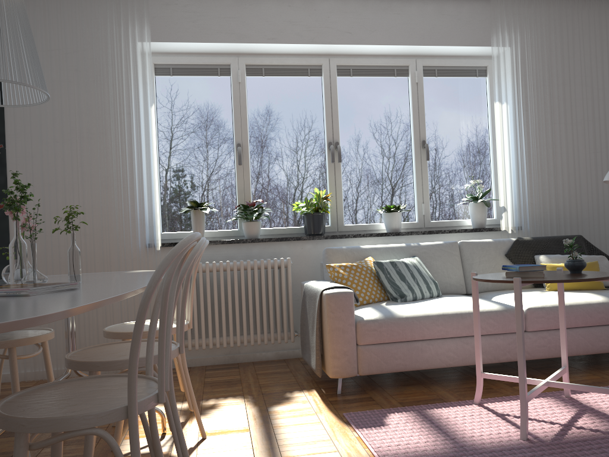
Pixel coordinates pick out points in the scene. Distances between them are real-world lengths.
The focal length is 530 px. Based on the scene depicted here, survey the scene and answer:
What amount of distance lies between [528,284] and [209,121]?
286cm

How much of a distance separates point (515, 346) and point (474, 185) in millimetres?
1859

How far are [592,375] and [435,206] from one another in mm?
1873

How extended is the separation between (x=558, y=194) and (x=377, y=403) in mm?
2655

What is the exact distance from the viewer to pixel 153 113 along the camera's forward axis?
3.89 meters

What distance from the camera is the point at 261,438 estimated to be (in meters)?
2.40

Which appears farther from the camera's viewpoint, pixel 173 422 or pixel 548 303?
pixel 548 303

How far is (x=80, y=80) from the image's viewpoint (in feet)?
12.4

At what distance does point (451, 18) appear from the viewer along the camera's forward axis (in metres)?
4.35

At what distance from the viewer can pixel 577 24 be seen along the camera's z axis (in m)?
4.44

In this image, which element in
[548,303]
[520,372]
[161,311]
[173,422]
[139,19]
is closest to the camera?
[161,311]

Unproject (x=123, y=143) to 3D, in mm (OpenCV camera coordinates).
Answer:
(-1317, -684, 3836)

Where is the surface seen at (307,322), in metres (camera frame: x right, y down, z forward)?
(0.02, 0.56, 3.48)

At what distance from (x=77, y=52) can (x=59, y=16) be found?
273 mm

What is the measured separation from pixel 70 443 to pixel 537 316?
265 centimetres

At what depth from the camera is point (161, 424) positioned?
8.29ft

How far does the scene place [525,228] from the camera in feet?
14.3

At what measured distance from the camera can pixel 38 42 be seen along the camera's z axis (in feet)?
12.3

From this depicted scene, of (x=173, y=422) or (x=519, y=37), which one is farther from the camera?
(x=519, y=37)

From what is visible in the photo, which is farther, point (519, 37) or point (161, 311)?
point (519, 37)

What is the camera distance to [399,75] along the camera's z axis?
14.8 feet

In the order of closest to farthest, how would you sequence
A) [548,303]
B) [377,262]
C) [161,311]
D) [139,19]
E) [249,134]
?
[161,311]
[548,303]
[377,262]
[139,19]
[249,134]

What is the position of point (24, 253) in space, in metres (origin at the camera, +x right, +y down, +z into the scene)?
(-1.00, 0.06, 1.89)
